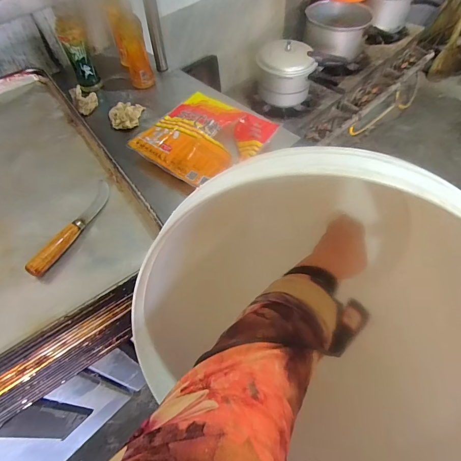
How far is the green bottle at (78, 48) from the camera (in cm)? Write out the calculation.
Edges: (65, 15), (90, 92)
True span ≈ 23.7 cm
Apparent span = √((90 − 65)² + (92 − 15)²) = 81 px
Focal length ≈ 310 px
Distance from the camera = focal length × true span / apparent span = 310 × 23.7 / 81 = 90.7 cm
